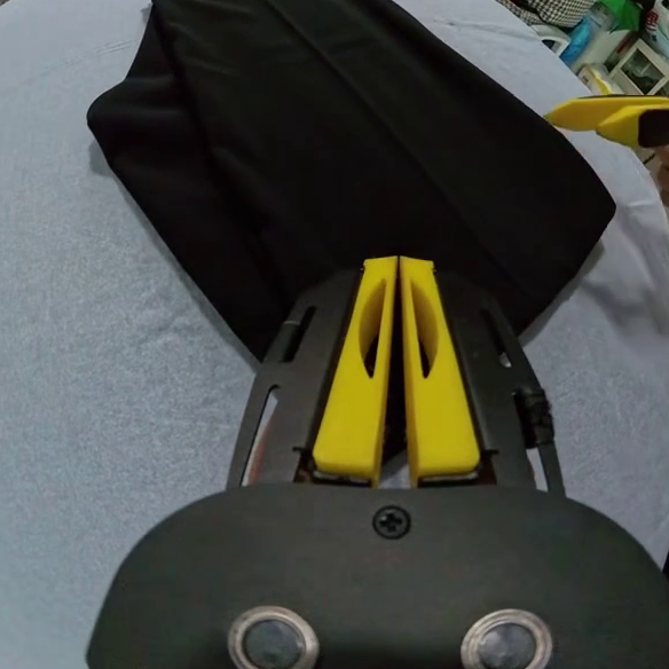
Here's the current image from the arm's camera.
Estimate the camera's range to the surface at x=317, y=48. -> Roughly 7.3 inches.
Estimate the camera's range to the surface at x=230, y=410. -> Roughly 5.8 inches.
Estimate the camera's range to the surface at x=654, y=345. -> Roughly 7.1 inches.
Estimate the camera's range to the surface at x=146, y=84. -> Roughly 6.5 inches.
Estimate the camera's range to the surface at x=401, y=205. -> Roughly 6.5 inches.
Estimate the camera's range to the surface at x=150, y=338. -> Roughly 5.8 inches.
